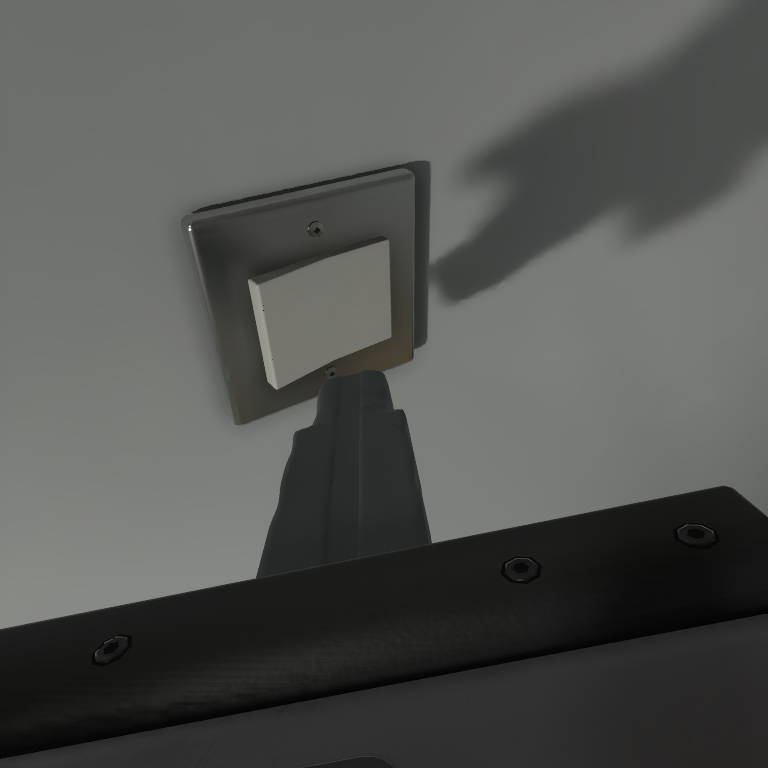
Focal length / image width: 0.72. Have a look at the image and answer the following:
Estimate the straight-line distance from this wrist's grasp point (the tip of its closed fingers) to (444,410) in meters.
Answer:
0.125

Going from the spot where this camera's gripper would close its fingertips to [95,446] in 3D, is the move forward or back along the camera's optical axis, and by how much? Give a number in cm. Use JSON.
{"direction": "forward", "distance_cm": 2.0}

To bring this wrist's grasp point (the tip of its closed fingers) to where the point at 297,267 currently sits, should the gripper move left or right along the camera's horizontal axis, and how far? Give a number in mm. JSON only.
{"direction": "left", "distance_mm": 22}

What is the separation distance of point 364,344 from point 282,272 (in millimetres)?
52

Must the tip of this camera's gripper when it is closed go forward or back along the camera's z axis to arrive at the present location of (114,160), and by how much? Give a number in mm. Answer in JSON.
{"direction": "back", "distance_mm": 24}

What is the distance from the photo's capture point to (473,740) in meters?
0.048

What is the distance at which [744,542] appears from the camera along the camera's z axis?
2.48 inches

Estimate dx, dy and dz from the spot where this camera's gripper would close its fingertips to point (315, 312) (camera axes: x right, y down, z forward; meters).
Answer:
(-0.017, -0.034, 0.020)

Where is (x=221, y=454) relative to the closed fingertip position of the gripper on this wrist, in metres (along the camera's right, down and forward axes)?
(-0.061, 0.022, 0.053)

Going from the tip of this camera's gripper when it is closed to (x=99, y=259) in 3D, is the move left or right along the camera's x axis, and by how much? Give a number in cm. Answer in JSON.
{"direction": "left", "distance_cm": 8.0}

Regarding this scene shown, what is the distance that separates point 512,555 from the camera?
0.069 meters

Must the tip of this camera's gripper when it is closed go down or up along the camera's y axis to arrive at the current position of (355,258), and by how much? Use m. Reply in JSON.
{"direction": "up", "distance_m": 0.053}

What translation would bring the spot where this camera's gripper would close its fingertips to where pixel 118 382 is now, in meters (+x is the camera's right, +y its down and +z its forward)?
(-0.085, -0.008, 0.012)

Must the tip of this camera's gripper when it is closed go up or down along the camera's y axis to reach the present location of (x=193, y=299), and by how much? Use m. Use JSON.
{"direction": "up", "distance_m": 0.037}

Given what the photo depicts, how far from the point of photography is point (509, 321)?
11.56 inches

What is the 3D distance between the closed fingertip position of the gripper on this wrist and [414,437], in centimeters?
12.1

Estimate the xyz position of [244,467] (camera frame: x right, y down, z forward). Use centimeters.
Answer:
(-6.2, 3.7, 24.9)

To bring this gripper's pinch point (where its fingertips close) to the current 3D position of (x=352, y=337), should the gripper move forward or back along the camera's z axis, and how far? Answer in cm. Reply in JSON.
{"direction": "forward", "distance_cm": 3.8}

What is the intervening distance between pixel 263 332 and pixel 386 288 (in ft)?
0.175

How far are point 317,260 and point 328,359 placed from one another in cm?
4.2
